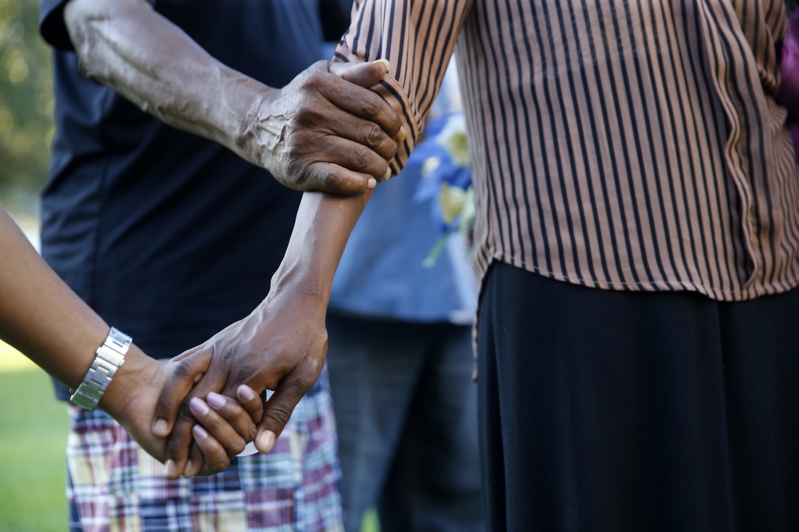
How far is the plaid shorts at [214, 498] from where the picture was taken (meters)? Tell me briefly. The plaid shorts at [214, 498] appears at a camera distance of 1.235 m.
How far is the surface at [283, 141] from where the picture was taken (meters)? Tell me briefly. The surface at [283, 141] appears at a camera distance of 1.071 m.
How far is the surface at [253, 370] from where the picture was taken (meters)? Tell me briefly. The surface at [253, 370] appears at a camera distance of 1.027 m.
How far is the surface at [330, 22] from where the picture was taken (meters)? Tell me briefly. The surface at [330, 22] appears at a camera distance of 1.425 m.
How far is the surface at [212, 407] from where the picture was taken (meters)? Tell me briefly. The surface at [212, 407] appears at a camera distance of 1.030 m.
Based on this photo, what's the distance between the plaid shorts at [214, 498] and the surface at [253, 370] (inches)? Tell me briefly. The straight-line distance between the plaid shorts at [214, 498] and the surface at [253, 370] is 10.6 in.
